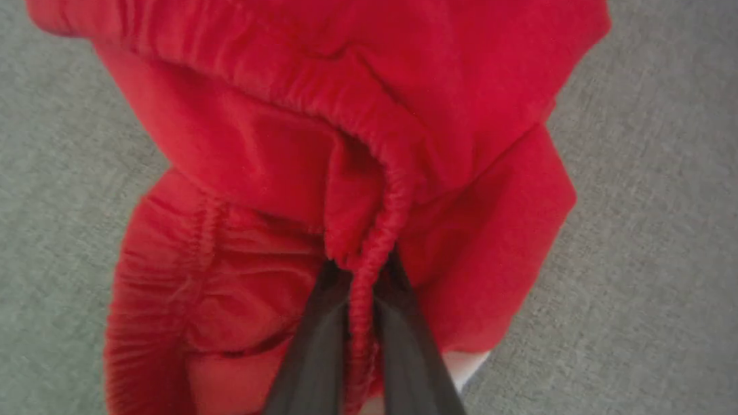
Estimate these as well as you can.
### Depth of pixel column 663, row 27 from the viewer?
0.123 m

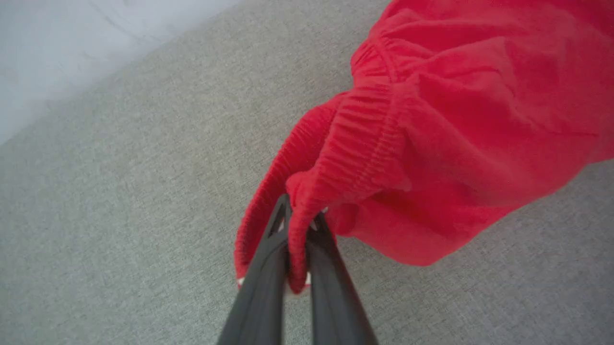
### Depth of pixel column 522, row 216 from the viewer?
0.146 m

